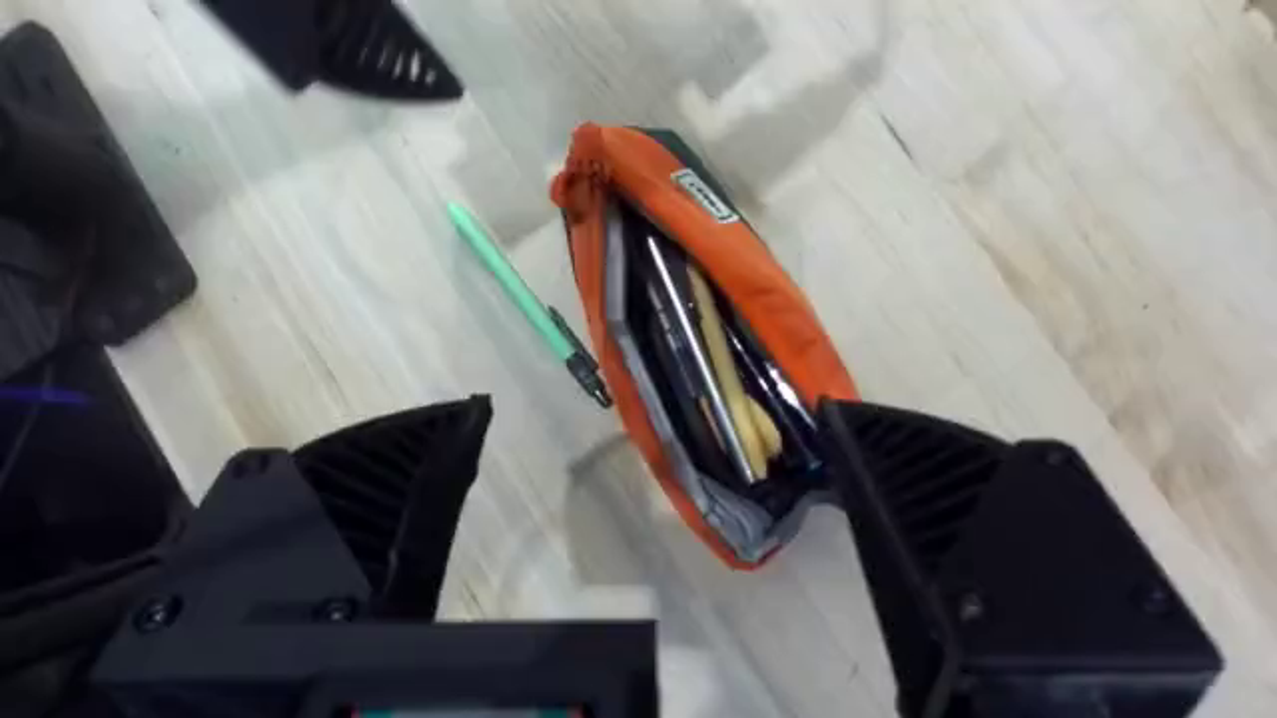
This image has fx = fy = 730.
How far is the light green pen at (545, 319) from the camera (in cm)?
41.9
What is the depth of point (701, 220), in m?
0.332
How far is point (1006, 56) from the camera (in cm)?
39.6
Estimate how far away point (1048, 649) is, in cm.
10.1
